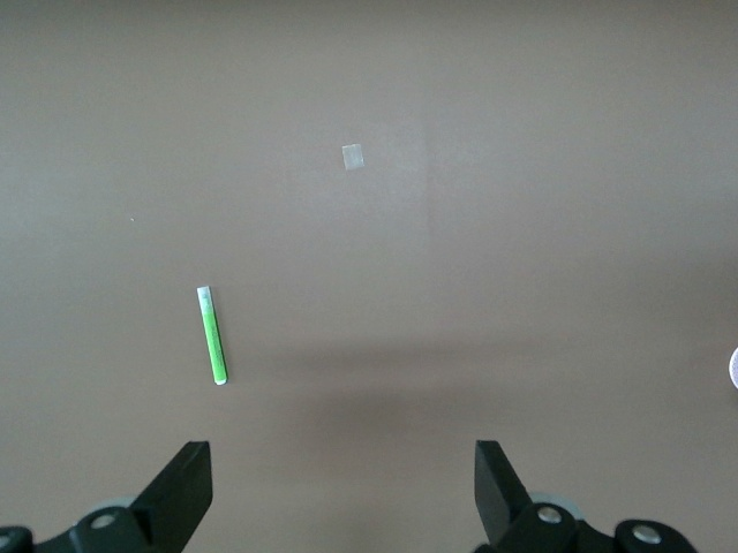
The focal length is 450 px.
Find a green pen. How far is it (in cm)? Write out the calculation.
Pixel: (203, 293)
Edges: (203, 287), (222, 383)
Size in pixels = √((222 − 203)² + (383 − 287)²) = 98 px
True size ≈ 13.1 cm
Depth = focal length × true size / size in pixels = 450 × 13.1 / 98 = 60.2 cm
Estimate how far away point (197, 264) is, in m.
0.590
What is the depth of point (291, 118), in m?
0.566
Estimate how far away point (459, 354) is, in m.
0.581
